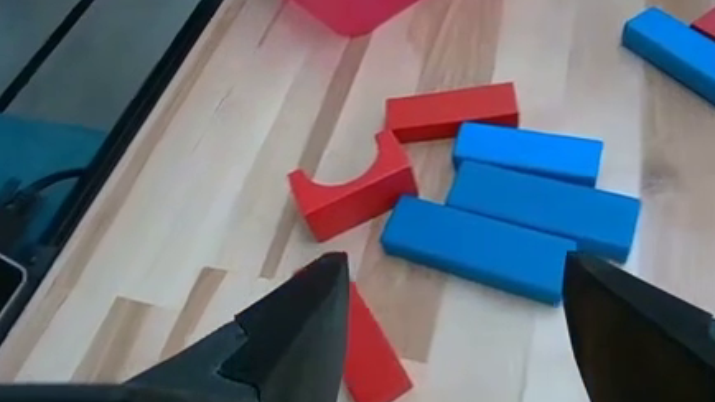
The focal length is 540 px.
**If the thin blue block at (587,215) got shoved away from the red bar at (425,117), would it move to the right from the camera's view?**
yes

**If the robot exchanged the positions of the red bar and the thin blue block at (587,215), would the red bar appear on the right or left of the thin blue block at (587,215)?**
right

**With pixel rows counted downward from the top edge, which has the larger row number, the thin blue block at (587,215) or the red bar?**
the thin blue block

